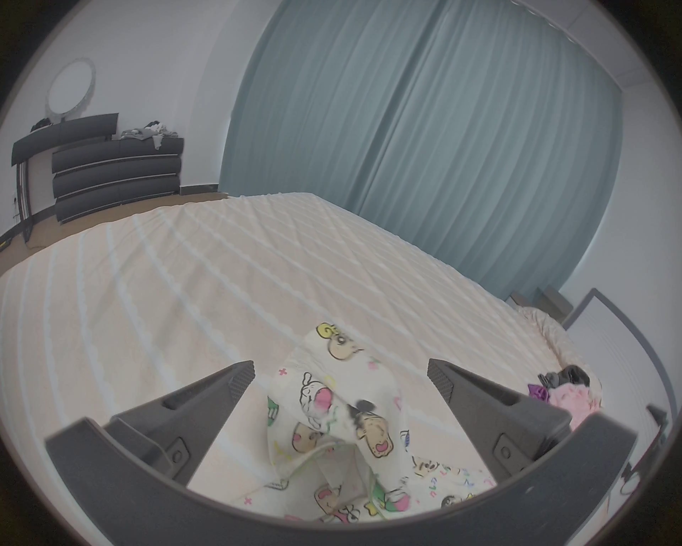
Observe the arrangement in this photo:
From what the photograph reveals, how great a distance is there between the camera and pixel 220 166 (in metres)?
1.542

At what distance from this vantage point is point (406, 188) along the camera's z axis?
3.590ft

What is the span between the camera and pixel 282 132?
122.0 centimetres

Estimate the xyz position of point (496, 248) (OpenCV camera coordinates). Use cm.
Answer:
(105.0, -16.0, 100.1)

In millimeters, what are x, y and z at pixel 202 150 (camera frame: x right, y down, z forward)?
(-1302, -1161, 1290)

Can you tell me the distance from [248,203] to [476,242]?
1.313 m

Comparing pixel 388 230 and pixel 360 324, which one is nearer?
pixel 360 324

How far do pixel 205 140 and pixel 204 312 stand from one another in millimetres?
1974

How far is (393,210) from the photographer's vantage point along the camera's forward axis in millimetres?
1180

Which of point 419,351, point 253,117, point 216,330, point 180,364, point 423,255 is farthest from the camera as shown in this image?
point 253,117

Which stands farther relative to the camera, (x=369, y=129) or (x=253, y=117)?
(x=253, y=117)

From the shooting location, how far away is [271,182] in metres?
1.426

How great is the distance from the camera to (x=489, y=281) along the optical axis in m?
1.092

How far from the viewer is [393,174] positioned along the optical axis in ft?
3.576

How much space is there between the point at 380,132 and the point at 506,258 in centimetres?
119.4

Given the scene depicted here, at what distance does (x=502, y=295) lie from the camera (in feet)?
3.703

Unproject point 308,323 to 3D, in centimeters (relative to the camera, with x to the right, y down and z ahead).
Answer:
(-4.8, 7.9, 27.9)

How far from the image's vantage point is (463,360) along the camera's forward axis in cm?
32.6

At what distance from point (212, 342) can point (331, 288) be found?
0.769 ft

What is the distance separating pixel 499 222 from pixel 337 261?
46.28 inches

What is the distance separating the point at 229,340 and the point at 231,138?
2.038 meters

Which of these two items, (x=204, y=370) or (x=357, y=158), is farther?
(x=357, y=158)

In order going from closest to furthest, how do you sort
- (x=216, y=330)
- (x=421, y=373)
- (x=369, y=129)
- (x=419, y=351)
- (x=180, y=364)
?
1. (x=180, y=364)
2. (x=216, y=330)
3. (x=421, y=373)
4. (x=419, y=351)
5. (x=369, y=129)
